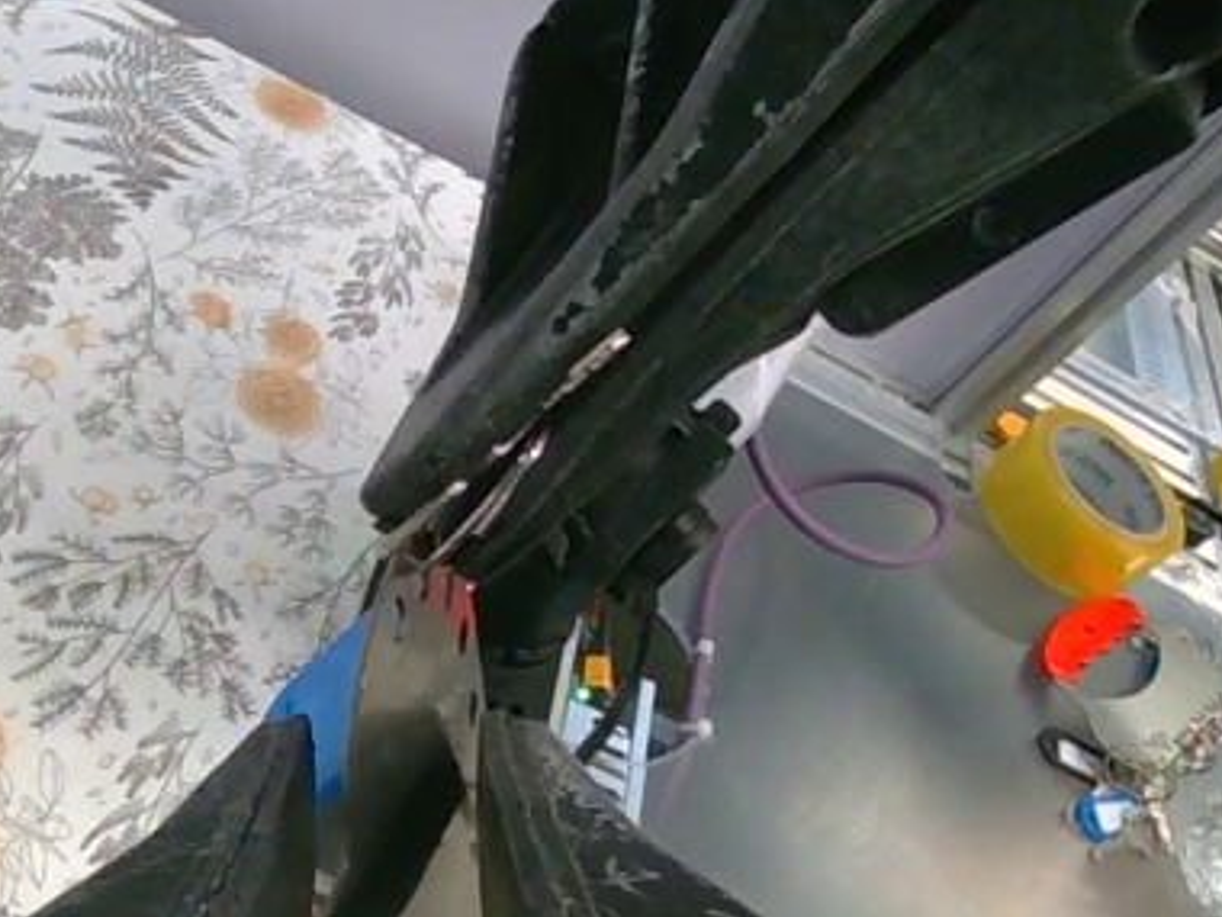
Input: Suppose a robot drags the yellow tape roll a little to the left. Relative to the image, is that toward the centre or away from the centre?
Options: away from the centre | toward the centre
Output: toward the centre
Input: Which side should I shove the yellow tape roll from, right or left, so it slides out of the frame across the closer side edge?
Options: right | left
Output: left
